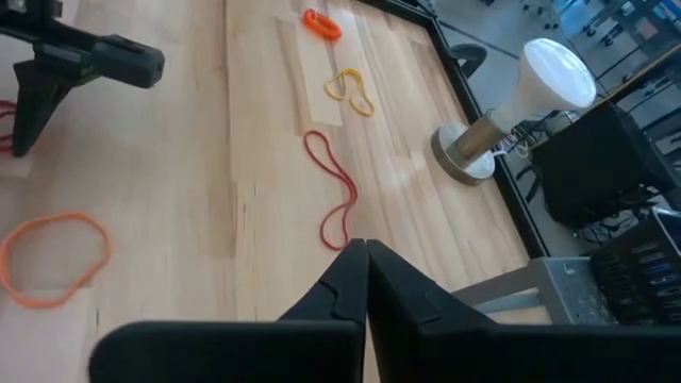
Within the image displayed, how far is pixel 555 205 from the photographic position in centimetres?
227.1

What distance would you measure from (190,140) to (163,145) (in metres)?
0.023

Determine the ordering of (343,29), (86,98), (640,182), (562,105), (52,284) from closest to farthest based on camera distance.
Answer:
(52,284) < (86,98) < (562,105) < (343,29) < (640,182)

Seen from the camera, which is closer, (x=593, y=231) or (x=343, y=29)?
(x=343, y=29)

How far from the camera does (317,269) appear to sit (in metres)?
0.294

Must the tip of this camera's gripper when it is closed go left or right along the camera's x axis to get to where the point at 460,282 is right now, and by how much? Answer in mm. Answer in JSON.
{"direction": "right", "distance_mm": 122}

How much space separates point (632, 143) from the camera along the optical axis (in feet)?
6.554

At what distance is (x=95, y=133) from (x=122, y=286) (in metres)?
0.128

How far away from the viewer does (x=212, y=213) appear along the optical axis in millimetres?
280

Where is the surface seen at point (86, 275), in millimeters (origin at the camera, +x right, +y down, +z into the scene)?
(-161, 52, 218)

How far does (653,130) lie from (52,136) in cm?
317.4

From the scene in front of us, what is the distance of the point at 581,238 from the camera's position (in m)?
2.267

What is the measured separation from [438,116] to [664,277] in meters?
0.366

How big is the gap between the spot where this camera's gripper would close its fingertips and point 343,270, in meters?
0.031

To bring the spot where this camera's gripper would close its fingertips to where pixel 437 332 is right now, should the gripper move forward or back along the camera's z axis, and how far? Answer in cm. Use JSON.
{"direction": "back", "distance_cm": 5.5}

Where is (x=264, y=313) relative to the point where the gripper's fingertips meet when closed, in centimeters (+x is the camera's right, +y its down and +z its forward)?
(-6.4, 7.0, 14.5)

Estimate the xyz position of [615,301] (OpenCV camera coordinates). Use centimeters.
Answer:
(19.0, 7.3, 23.2)

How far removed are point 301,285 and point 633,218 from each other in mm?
2655

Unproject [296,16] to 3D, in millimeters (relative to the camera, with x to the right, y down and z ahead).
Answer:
(-58, -253, 485)

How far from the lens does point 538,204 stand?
2.258 metres

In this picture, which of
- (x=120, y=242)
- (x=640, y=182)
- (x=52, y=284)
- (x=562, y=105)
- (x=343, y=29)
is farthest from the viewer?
(x=640, y=182)

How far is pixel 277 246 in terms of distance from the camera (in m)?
0.289

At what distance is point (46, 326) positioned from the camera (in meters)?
0.197

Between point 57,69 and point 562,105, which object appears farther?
point 562,105

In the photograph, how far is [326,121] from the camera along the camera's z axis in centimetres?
40.4

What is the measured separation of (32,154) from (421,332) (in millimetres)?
299

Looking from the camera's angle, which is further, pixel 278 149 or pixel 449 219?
pixel 449 219
